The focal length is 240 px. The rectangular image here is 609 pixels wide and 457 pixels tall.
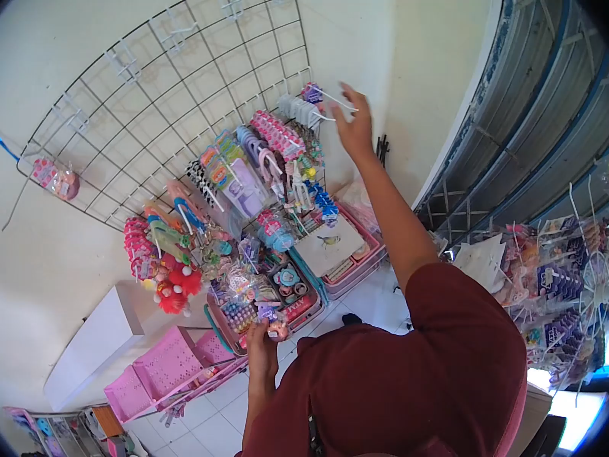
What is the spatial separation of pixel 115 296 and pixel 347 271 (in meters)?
0.73

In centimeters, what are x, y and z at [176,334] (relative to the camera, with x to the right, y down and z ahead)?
(-43.0, 36.6, 65.4)

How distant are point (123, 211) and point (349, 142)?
0.46 metres

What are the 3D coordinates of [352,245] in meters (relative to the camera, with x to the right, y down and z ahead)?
(0.167, 0.061, 0.810)

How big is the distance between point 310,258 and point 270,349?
0.39 metres

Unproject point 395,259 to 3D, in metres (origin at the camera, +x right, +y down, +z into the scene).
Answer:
(0.171, 0.059, 0.414)

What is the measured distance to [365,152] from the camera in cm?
41.6

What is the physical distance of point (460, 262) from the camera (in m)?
0.48

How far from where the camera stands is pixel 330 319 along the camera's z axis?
135.0 centimetres

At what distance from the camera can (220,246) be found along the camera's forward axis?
1.691 ft

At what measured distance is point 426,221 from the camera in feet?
4.10

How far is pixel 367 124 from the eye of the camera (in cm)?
42.2

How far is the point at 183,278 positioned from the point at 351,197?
24.97 inches

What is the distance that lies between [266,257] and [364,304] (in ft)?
2.94

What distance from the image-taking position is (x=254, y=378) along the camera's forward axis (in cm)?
39.2

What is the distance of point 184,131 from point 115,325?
1.612 ft

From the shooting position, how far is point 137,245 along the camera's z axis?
34.7 cm

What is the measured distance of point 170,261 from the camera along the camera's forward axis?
41.8cm
